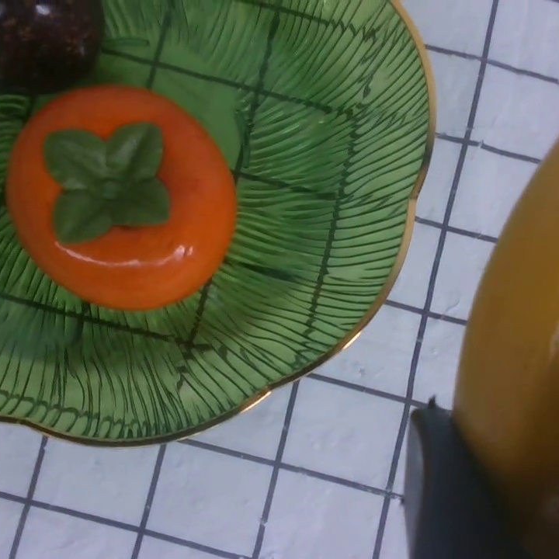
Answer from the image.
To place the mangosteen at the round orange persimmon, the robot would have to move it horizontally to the right in the image.
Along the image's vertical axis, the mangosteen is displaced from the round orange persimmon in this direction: up.
